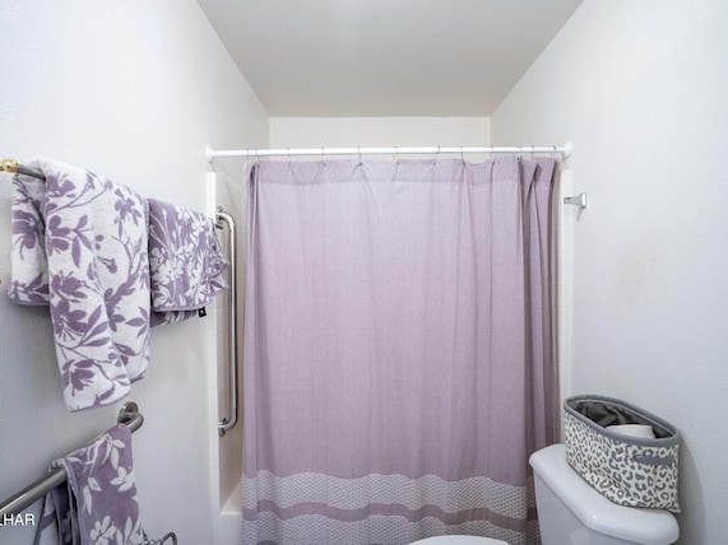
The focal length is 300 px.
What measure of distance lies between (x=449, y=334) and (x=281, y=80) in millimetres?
1574

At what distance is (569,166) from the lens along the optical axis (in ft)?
4.21

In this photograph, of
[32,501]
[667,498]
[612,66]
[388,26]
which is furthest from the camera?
[388,26]

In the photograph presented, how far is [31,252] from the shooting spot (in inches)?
19.1

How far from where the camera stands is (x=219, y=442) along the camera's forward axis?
1.28 m

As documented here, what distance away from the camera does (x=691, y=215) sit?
2.61ft

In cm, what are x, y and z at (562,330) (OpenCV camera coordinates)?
(83, 25, 132)

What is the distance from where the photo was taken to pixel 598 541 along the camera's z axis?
2.59ft

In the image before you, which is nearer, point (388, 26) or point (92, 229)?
point (92, 229)

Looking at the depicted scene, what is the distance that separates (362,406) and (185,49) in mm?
1508

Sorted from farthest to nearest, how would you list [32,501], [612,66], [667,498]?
[612,66], [667,498], [32,501]

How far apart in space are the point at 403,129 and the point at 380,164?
1.03 meters

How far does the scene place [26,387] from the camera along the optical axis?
20.9 inches

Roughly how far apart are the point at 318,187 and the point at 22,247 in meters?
0.92

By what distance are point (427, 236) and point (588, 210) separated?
23.3 inches

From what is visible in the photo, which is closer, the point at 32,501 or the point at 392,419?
the point at 32,501

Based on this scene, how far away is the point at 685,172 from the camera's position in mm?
807

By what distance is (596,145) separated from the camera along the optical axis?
1.12 m

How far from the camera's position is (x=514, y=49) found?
1428mm

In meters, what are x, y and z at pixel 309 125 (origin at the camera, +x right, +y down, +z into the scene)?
(-0.39, -1.02, 2.07)

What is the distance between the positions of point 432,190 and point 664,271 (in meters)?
0.75

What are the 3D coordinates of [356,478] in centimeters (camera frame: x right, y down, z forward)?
(-4, 88, 129)

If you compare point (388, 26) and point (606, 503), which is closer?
point (606, 503)
